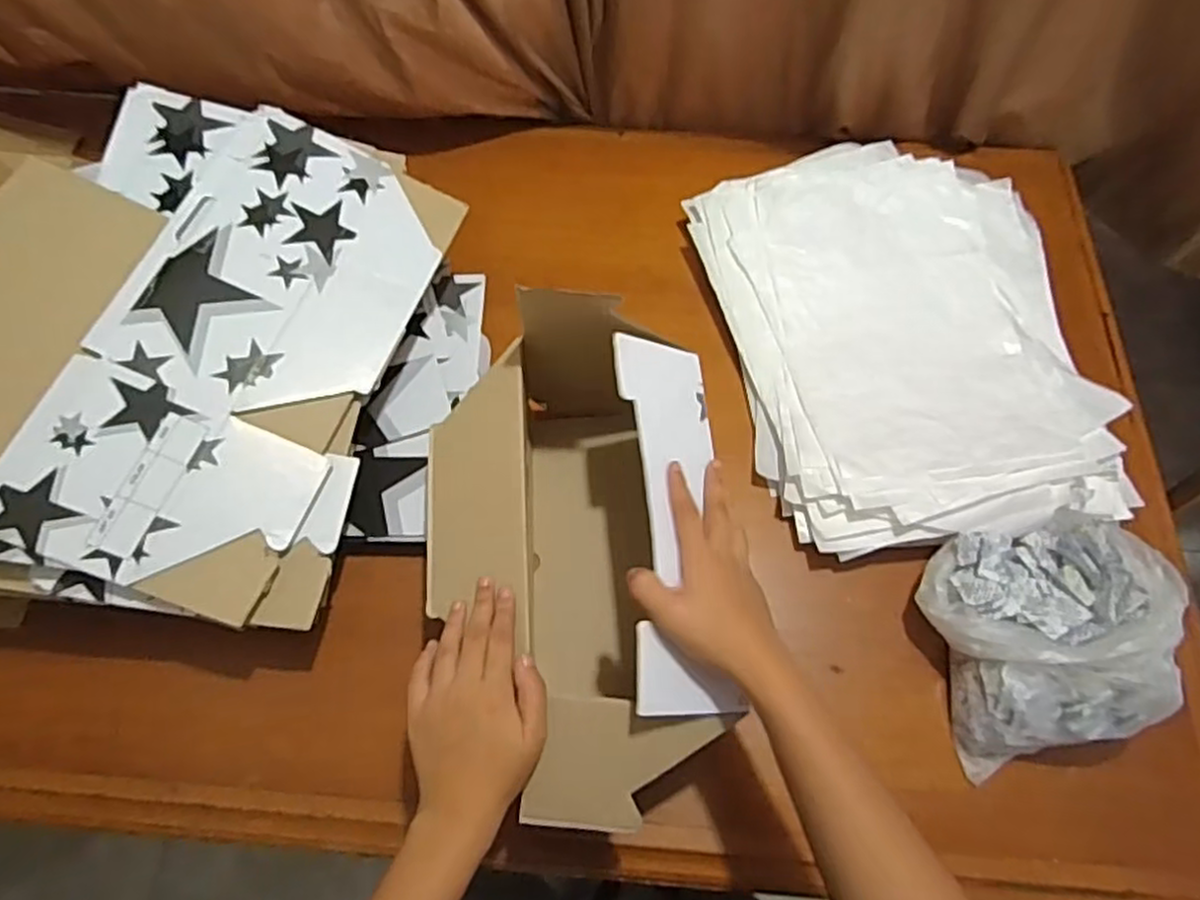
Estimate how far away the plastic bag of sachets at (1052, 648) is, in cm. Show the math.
Edge pixels: (948, 666), (1189, 599)
Actual size ~ 19.4 cm
Size in the image = sqrt((1189 - 948)**2 + (666 - 599)**2) = 250 px
Focal length ~ 720 px
Depth = focal length * actual size / size in the image = 720 * 19.4 / 250 = 55.9 cm
